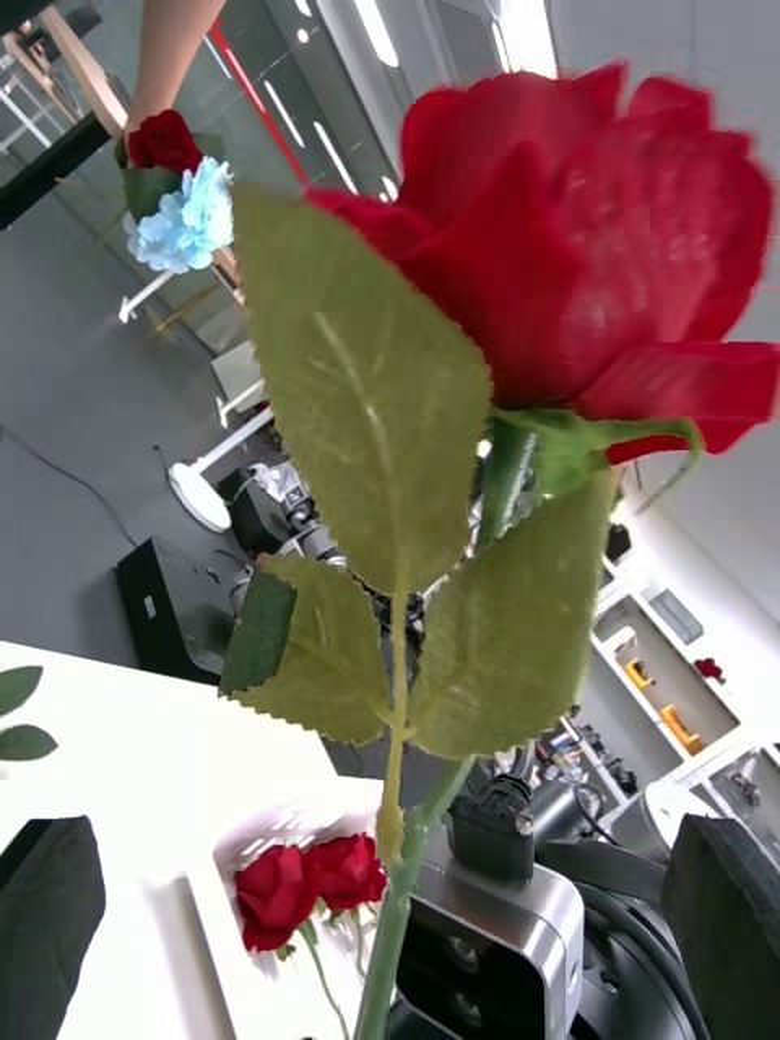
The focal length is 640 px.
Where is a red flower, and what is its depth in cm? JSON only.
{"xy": [280, 889], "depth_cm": 53.9}
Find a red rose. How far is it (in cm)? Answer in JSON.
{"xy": [345, 871], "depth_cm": 63.8}
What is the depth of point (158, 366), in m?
4.50
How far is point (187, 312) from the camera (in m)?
5.61
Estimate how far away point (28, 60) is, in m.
3.47
